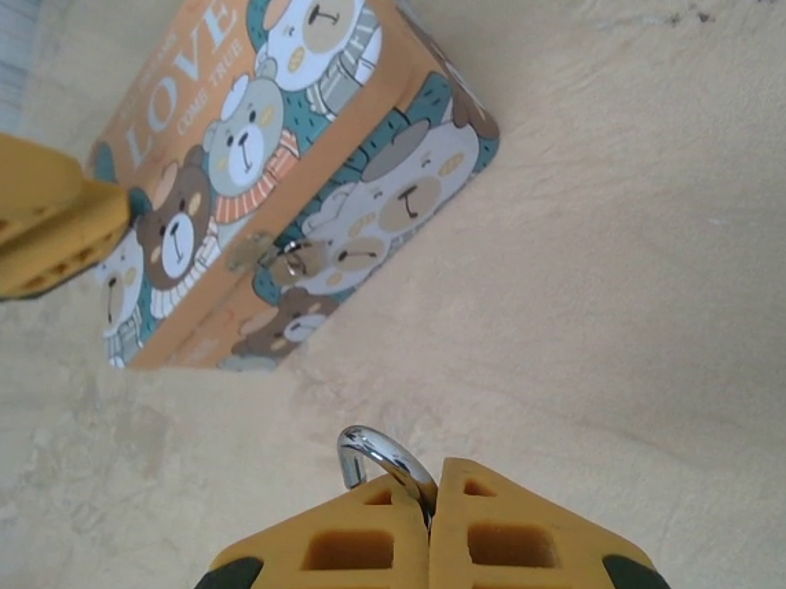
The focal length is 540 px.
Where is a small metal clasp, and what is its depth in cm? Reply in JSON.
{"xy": [359, 442], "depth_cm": 8.6}
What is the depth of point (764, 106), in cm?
15.6
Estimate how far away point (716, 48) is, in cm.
16.7
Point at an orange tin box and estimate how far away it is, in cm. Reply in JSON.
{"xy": [296, 128], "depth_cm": 17.1}
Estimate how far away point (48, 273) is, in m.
0.224
